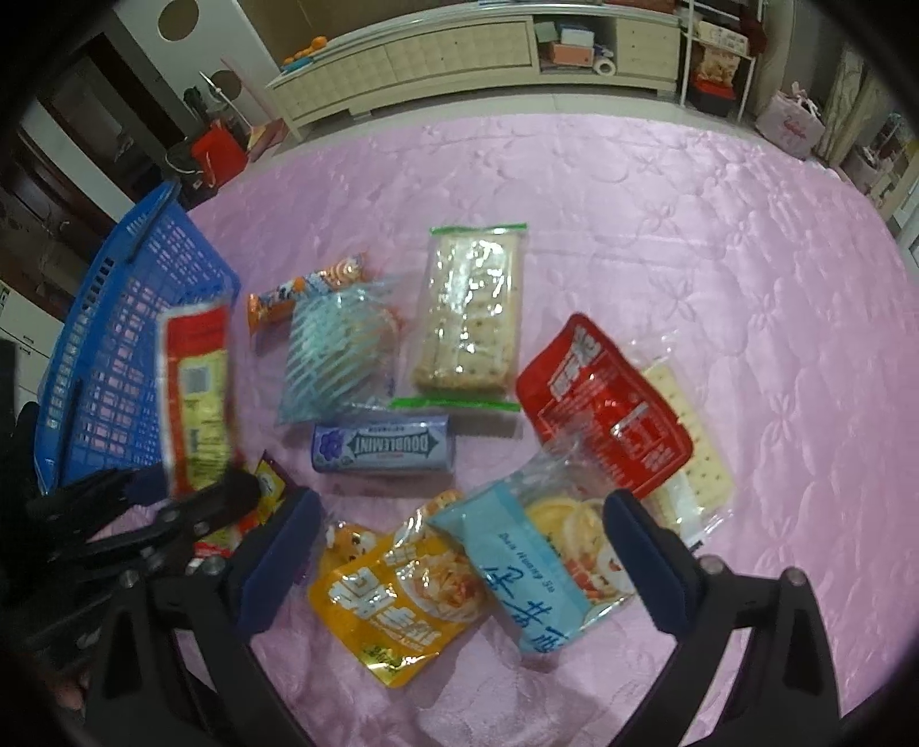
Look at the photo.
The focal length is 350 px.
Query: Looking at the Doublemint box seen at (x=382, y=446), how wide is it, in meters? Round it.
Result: 0.03 m
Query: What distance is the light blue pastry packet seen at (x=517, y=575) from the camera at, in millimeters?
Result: 127 mm
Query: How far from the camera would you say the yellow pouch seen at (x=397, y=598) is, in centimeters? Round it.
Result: 14 cm
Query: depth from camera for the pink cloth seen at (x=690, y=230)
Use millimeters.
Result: 216 mm
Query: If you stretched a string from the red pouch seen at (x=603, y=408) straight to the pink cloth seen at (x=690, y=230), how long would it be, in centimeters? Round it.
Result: 19 cm
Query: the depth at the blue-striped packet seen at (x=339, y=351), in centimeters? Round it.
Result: 19 cm
